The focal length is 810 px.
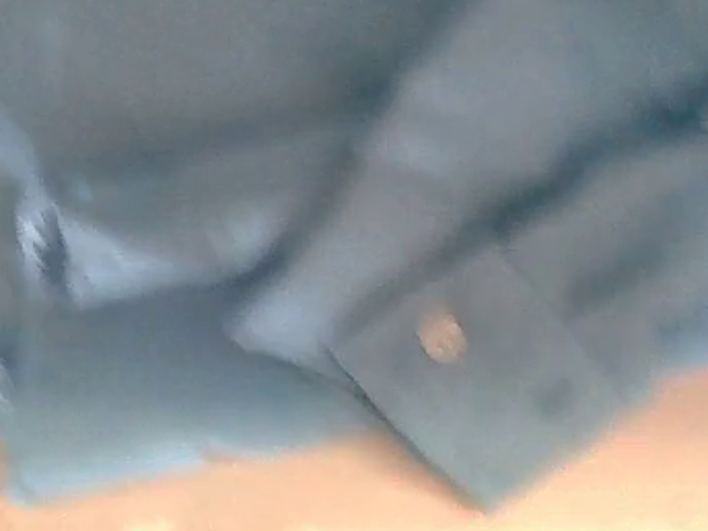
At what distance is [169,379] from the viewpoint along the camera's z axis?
9.22 inches

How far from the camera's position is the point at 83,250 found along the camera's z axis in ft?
0.718

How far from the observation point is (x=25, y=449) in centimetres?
23.5

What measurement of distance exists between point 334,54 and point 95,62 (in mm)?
65

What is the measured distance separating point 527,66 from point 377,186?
51mm

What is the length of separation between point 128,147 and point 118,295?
42 millimetres

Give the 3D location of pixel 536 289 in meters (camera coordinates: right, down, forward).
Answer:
(0.049, 0.007, 0.227)

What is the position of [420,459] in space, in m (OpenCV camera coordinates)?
(0.020, 0.058, 0.245)

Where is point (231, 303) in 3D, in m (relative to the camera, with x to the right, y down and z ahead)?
(-0.035, 0.011, 0.230)

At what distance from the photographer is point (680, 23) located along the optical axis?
0.228 m

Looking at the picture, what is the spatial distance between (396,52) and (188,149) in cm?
6.3

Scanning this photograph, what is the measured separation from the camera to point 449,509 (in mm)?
252

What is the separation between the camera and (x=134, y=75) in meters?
0.219

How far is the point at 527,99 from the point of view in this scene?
0.219 metres

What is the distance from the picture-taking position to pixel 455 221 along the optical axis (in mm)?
218

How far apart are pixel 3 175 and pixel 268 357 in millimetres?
92

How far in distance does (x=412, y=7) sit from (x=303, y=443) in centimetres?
12.8

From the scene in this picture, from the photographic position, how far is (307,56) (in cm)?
22.3
